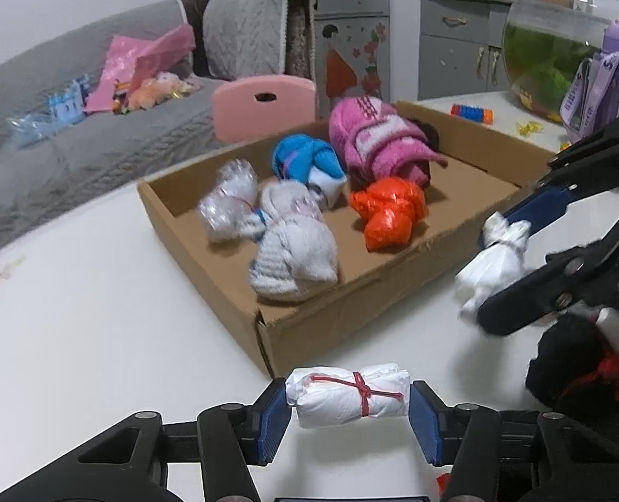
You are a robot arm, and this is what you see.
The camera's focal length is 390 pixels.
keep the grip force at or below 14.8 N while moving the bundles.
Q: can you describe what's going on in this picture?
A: black and blue grippers hold small white bundles over a white table, next to an open cardboard box with wrapped and rolled-up items in it, with a grey couch and cabinets behind.
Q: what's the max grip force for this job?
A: 14.8 N
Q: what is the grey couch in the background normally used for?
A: sitting or lounging on
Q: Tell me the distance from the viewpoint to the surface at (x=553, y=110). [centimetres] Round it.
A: 55 centimetres
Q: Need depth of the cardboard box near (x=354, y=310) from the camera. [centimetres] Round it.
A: 21 centimetres
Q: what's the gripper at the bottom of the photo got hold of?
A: it's holding a small white bundle tied with red string.
